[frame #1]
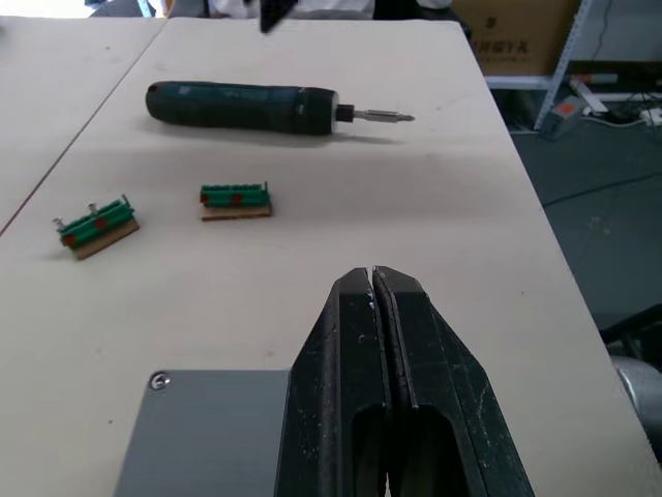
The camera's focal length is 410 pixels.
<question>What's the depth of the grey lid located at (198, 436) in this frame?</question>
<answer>Approx. 5.5 inches.</answer>
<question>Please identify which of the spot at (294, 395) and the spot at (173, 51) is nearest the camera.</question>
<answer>The spot at (294, 395).</answer>
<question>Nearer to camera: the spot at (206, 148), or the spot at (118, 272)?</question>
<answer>The spot at (118, 272).</answer>
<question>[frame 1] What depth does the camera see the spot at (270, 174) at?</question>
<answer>Approx. 12.7 inches.</answer>
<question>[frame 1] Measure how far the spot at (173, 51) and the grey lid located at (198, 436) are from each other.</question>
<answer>Approx. 18.9 inches.</answer>
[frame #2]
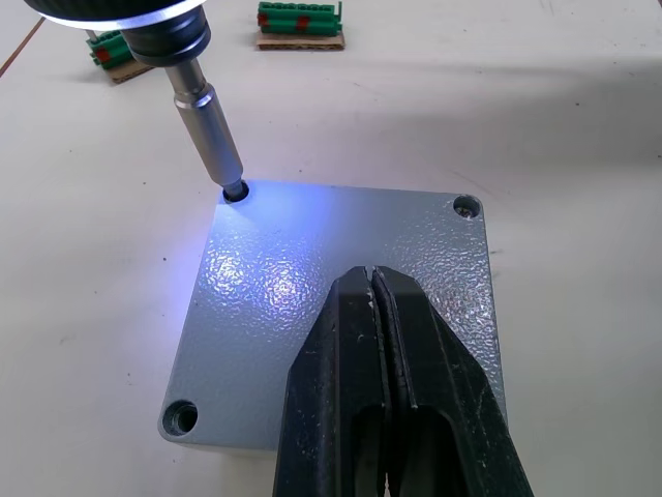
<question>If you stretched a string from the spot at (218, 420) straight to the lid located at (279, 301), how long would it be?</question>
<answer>Approx. 1.2 inches.</answer>
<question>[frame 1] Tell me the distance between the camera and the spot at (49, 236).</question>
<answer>Approx. 11.0 inches.</answer>
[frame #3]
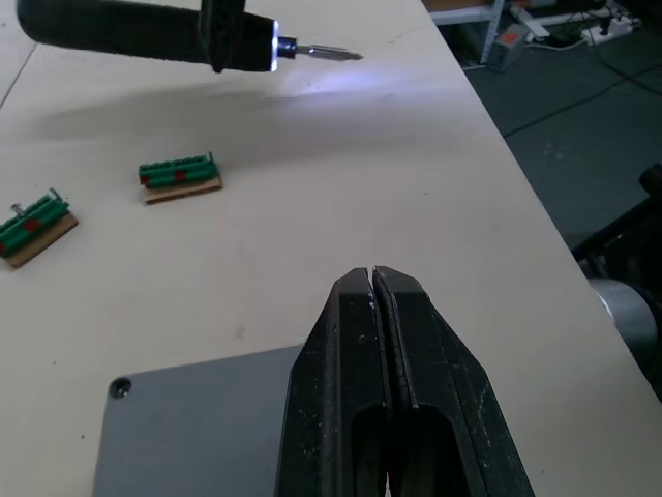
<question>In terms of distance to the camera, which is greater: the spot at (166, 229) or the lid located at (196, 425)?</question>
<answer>The spot at (166, 229).</answer>
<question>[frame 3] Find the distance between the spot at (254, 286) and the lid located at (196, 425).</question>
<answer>Approx. 4.0 inches.</answer>
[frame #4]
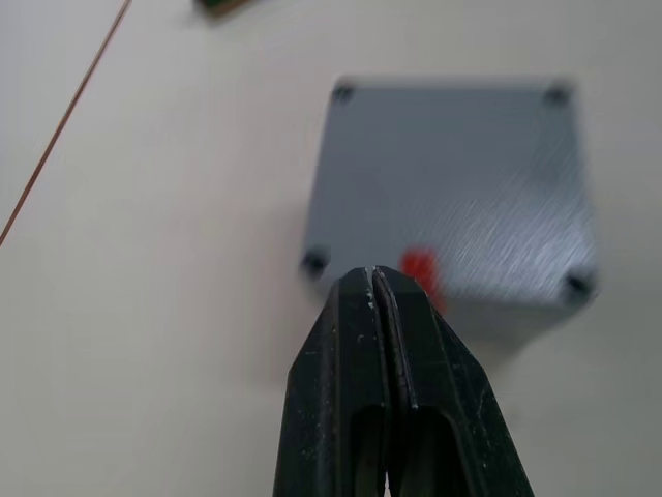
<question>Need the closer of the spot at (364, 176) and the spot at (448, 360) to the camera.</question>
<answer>The spot at (448, 360).</answer>
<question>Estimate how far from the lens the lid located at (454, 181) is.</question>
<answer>Approx. 4.5 inches.</answer>
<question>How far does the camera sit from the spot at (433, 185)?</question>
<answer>Approx. 4.5 inches.</answer>
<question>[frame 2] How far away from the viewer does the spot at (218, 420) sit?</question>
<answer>Approx. 3.5 inches.</answer>
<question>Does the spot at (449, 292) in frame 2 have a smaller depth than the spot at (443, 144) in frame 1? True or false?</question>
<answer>True.</answer>
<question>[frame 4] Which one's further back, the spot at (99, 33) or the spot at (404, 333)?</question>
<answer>The spot at (99, 33).</answer>
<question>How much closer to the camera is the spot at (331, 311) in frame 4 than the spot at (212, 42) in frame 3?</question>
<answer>7.9 inches.</answer>
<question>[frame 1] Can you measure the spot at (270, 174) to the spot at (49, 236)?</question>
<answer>Approx. 6.3 inches.</answer>
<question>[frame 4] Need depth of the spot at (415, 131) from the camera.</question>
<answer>Approx. 4.7 inches.</answer>
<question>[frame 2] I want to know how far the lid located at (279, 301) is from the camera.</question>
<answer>Approx. 4.0 inches.</answer>
